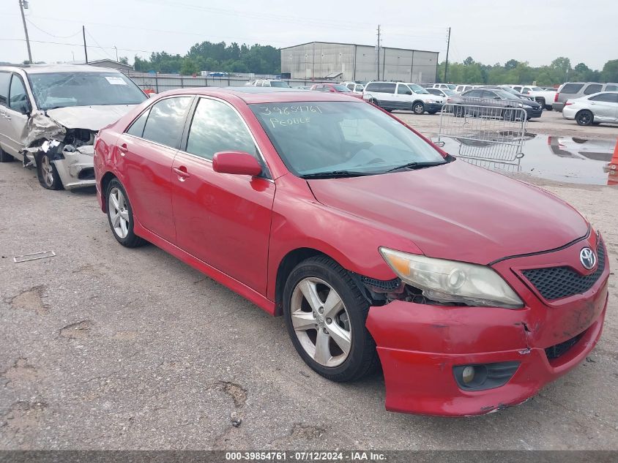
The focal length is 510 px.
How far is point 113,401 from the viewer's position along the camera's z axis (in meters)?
2.78

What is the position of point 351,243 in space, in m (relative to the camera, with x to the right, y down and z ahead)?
(0.22, 0.06, 2.64)

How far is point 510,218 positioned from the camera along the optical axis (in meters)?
2.77

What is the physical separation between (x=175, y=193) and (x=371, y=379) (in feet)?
6.80

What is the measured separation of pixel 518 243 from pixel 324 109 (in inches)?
74.5

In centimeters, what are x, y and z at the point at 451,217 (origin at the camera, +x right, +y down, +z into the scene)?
(75, -7, 272)

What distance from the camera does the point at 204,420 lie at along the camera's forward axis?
2.65 metres

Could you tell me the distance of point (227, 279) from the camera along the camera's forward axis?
11.9ft

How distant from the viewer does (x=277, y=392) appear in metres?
2.89

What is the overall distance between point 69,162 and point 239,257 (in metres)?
4.74

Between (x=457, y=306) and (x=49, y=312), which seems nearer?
(x=457, y=306)

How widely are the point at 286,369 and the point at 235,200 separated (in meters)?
1.13

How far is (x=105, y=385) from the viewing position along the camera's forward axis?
9.61 feet

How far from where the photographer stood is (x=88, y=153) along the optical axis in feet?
23.2

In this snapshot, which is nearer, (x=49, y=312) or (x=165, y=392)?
(x=165, y=392)

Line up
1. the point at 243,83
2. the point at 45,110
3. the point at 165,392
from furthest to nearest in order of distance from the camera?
1. the point at 243,83
2. the point at 45,110
3. the point at 165,392

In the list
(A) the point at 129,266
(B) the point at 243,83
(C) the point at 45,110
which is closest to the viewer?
(A) the point at 129,266

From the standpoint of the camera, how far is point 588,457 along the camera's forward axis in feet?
7.89

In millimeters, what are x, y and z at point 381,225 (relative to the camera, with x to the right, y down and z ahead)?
(374, -30, 2634)

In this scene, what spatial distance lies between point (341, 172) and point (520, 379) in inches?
62.4

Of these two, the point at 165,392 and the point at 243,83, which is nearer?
the point at 165,392

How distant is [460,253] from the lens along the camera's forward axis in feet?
8.00

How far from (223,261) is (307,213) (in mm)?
980
